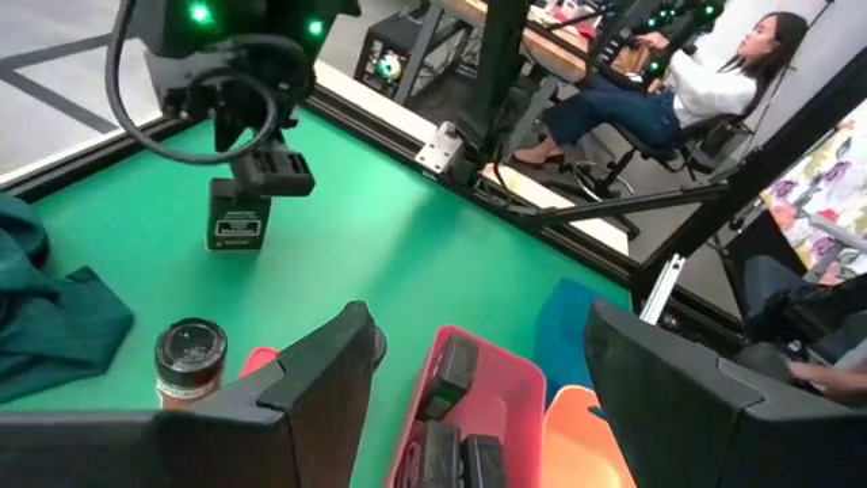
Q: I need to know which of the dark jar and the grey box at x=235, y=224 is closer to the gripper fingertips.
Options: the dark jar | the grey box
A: the dark jar
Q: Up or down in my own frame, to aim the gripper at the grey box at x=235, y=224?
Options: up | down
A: down
